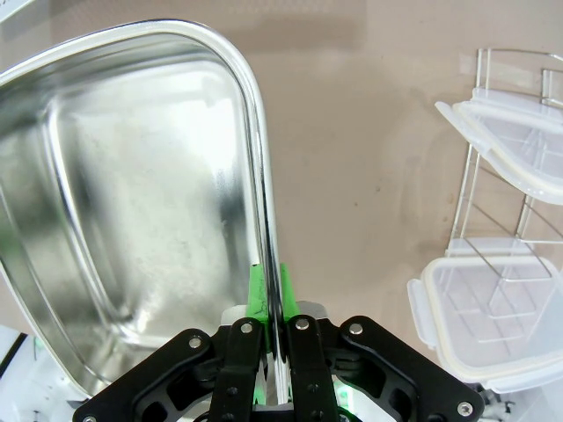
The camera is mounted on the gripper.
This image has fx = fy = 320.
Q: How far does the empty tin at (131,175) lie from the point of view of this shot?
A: Estimated at 245 mm.
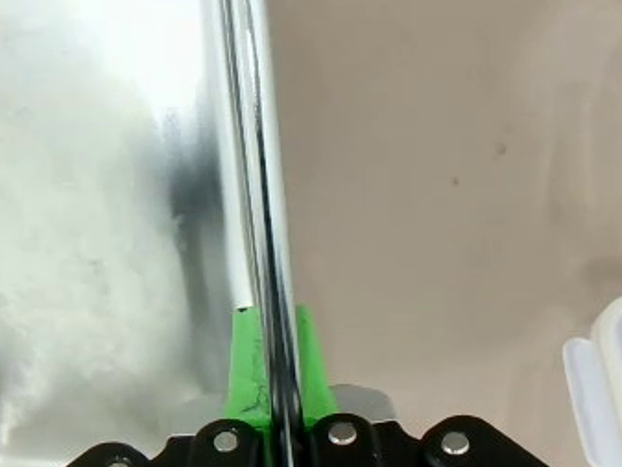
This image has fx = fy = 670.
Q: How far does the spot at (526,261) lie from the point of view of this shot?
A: Estimated at 323 mm.
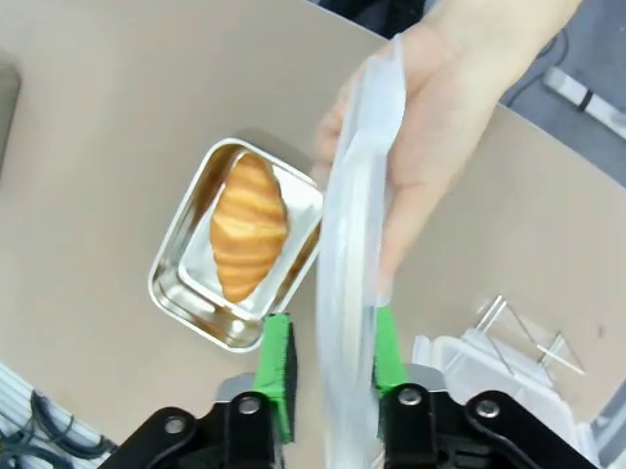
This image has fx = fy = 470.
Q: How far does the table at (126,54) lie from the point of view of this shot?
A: Estimated at 442 mm.
